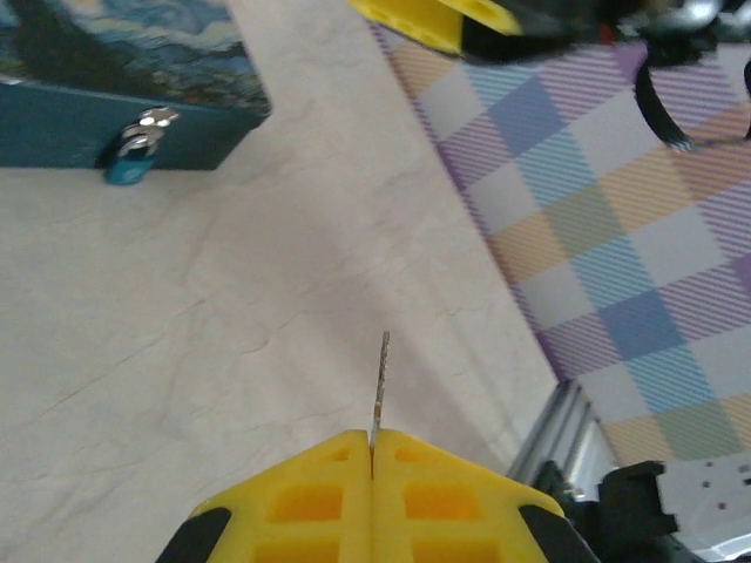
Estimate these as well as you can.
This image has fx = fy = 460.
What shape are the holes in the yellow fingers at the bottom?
Roughly rectangular, with rounded corners
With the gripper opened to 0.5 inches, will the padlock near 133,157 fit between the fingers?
no
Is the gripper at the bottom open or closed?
The gripper is closed, with a thin metal piece held between its fingertips.
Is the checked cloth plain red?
No, it's multicoloured, with purple, blue and orange
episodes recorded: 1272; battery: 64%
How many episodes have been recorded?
1272 episodes
